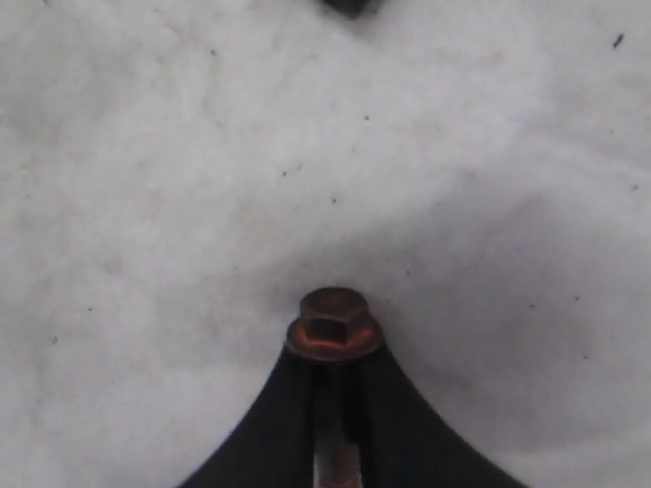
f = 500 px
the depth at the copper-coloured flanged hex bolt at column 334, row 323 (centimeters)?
10.5cm

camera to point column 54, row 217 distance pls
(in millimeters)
115mm

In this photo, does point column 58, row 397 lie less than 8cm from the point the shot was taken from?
no

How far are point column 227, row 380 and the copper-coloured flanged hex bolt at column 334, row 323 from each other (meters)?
0.039m

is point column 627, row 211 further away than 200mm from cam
no

